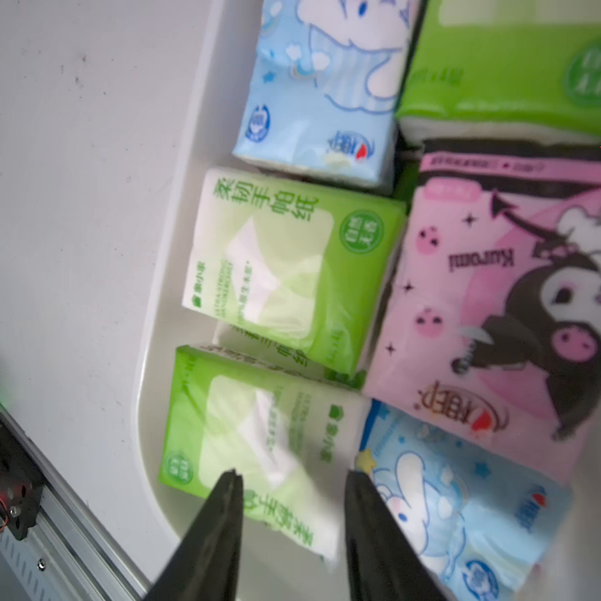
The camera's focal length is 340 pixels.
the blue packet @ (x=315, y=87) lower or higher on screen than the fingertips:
higher
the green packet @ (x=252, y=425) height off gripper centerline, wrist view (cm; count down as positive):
-0.2
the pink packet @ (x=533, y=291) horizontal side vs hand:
right
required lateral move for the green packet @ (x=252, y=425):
left
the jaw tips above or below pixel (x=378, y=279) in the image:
below
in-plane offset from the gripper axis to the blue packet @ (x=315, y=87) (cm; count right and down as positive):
(+0.8, -9.5)
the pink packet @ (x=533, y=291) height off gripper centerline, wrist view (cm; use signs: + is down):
-5.4
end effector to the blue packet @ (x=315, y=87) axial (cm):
5.2
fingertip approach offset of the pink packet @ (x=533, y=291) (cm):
0.9
